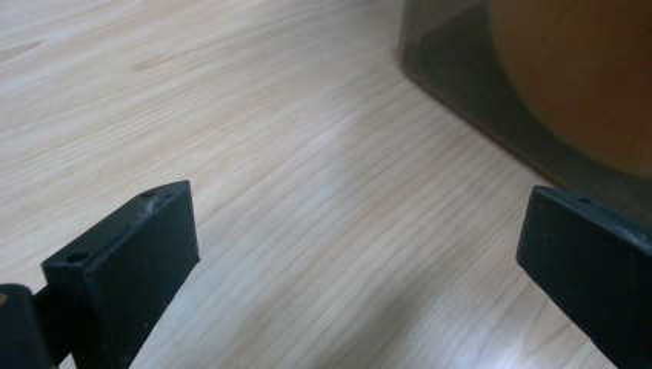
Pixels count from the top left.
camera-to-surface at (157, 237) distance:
7 cm
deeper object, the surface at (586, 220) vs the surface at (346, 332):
The surface at (346, 332)
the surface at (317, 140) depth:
17 cm
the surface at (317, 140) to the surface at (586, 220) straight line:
12 cm
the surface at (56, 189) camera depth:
15 cm
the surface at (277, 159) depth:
16 cm
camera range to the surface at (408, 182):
16 cm
